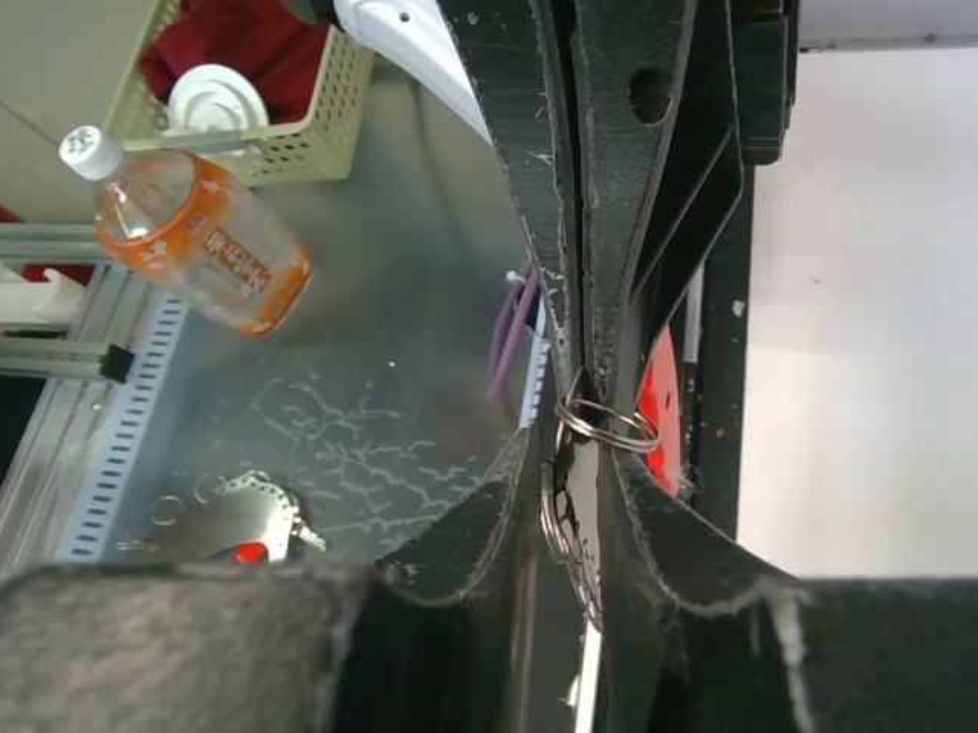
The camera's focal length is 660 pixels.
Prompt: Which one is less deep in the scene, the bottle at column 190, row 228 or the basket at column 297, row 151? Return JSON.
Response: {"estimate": "bottle"}

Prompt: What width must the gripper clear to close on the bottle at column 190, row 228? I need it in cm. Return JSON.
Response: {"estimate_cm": 9.4}

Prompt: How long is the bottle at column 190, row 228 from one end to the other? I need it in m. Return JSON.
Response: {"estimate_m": 0.195}

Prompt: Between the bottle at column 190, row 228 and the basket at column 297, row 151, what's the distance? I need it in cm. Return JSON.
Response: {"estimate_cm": 16.4}

